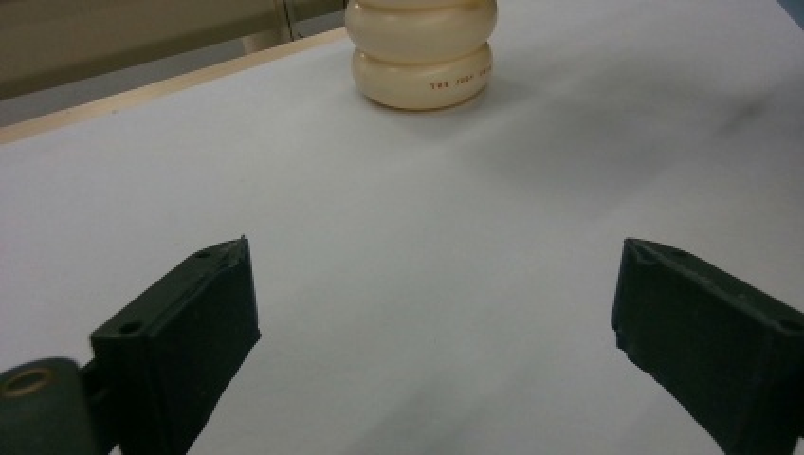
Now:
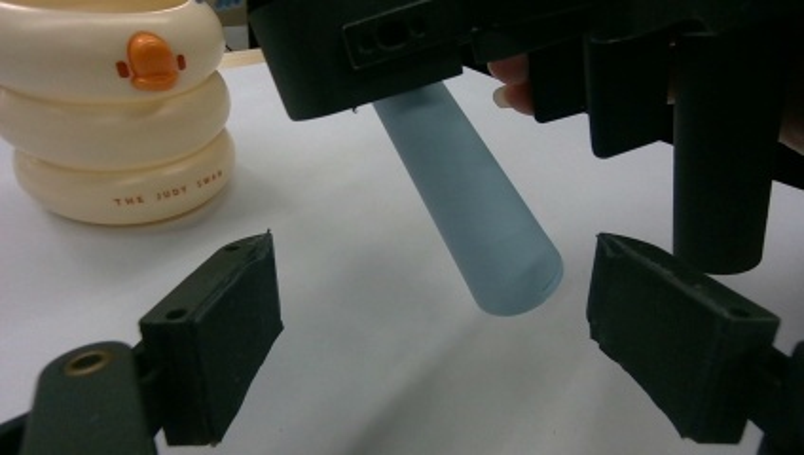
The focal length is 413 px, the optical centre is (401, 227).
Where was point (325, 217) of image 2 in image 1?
[569, 102]
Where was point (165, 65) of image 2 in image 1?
out of view
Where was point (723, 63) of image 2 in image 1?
out of view
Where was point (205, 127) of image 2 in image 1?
[488, 28]
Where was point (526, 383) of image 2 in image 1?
[795, 204]
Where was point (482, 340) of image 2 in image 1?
[742, 176]
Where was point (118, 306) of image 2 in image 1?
[444, 154]
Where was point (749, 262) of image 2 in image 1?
out of view
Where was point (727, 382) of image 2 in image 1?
on the gripper
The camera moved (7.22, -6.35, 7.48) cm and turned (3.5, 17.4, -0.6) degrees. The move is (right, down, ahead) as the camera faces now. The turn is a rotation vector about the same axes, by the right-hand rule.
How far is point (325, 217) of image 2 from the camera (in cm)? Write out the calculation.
Same point in image 1: (569, 102)
Lens distortion: small
Without the rotation = (569, 102) rotated by (-3.5, -17.4, 0.6) degrees = (435, 138)
Shift in x = 435 - 325 = 110 px
Pixels from centre = 435 - 401 = 34 px
Depth = (focal length * move right - pixels from centre * move ahead) / shift = (413 * 7.22 - 34 * 7.48) / 110 = (2981.86 - 254.32) / 110 = 2727.54 / 110 = 24.8 cm
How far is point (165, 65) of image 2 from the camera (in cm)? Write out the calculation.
Same point in image 1: out of view, so can't triangulate
Depth ~ 16.8 cm
